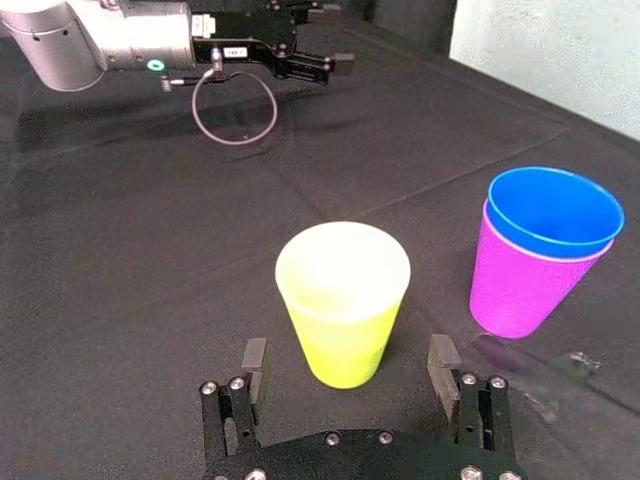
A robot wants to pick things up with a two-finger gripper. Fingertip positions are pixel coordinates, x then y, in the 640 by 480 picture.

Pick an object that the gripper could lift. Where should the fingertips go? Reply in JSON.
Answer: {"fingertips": [[264, 304], [423, 305]]}

